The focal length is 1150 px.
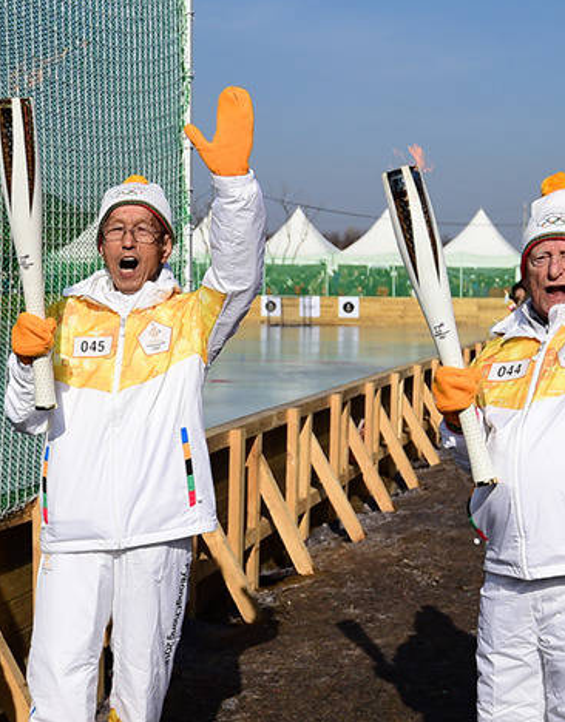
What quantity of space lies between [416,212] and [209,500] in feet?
3.43

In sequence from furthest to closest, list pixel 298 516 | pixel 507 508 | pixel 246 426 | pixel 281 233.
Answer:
pixel 281 233 → pixel 298 516 → pixel 246 426 → pixel 507 508

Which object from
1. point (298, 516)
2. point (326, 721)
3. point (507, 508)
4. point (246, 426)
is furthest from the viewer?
point (298, 516)

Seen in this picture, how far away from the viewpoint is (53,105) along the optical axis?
4.34 metres

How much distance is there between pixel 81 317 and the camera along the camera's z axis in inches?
138

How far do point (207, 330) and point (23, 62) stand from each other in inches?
52.9

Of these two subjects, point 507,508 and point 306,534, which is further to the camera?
point 306,534

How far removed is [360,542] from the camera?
27.2 feet

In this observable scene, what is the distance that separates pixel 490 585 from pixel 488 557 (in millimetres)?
85

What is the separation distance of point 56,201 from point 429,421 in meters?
9.31

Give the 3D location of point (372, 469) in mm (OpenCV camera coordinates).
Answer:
(757, 912, 9607)

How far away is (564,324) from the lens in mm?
3080

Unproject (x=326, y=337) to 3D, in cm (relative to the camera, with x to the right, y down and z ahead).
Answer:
(97, -52, 2535)

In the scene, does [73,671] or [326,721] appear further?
[326,721]

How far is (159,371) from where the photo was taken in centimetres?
340

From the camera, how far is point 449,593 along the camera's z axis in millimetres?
6750

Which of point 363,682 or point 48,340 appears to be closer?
point 48,340

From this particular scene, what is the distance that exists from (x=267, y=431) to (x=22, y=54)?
3858 mm

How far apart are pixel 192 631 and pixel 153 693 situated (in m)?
2.53

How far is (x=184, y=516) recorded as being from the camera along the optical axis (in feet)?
11.1

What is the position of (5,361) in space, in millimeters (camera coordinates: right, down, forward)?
(-991, 5, 4199)

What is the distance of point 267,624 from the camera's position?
20.4 feet

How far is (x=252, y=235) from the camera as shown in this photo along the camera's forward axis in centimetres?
337
